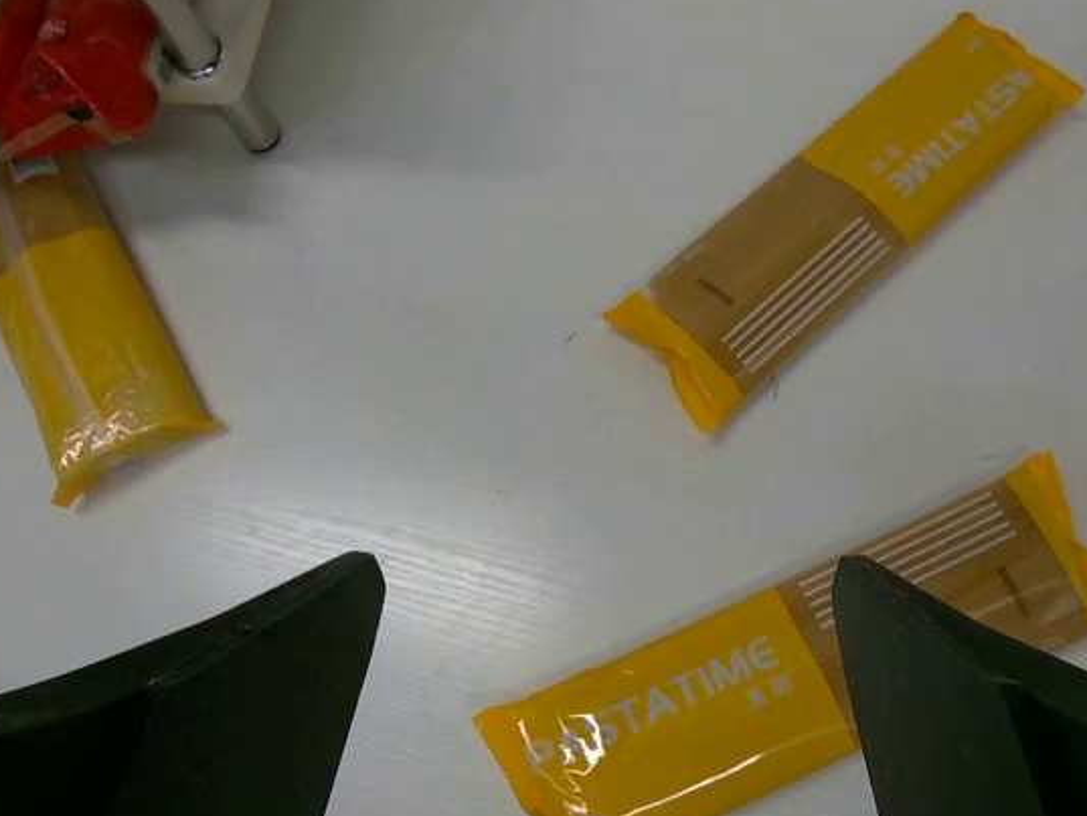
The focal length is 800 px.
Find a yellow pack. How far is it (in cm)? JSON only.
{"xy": [786, 262], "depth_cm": 43.7}
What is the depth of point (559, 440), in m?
0.437
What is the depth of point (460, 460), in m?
0.437
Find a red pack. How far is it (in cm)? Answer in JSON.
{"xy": [84, 90], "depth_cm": 38.8}
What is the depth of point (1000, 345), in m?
0.437
